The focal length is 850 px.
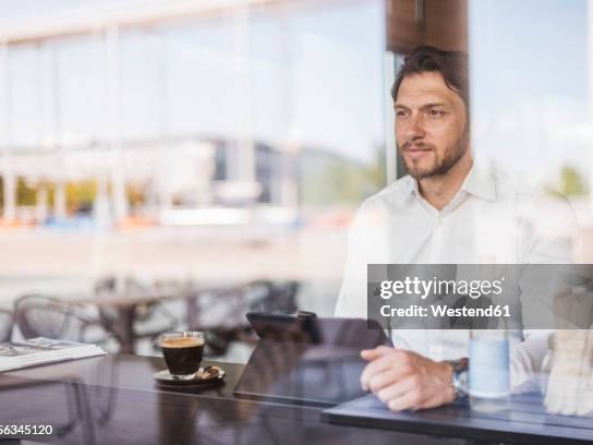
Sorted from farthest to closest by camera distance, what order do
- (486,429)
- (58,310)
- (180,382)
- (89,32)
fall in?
1. (89,32)
2. (58,310)
3. (180,382)
4. (486,429)

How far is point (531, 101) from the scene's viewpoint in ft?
12.8

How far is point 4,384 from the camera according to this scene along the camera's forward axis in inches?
93.8

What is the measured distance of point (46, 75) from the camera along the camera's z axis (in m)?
10.5

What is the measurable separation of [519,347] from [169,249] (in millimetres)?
9601

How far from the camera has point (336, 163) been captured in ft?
26.0

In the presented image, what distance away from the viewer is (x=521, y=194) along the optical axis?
2.93m

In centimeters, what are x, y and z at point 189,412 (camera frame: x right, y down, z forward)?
(-26, 46, 205)

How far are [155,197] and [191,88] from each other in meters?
1.56

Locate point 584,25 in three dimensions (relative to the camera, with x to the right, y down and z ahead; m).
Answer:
(1.16, -0.79, 3.41)

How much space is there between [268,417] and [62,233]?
9.88m

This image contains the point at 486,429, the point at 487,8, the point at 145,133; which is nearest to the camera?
the point at 486,429

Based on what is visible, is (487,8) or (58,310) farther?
(58,310)

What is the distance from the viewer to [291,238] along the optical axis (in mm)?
9962

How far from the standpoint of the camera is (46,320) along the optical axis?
15.0 feet

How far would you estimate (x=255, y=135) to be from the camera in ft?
35.9

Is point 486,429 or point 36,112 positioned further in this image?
point 36,112

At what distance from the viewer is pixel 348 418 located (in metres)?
1.69

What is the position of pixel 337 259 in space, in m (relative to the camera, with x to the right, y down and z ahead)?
(0.17, 0.15, 3.57)

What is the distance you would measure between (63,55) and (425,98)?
884 cm

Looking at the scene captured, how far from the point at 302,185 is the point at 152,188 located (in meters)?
3.29

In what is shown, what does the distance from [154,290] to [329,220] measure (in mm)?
1489

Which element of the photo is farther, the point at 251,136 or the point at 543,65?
the point at 251,136
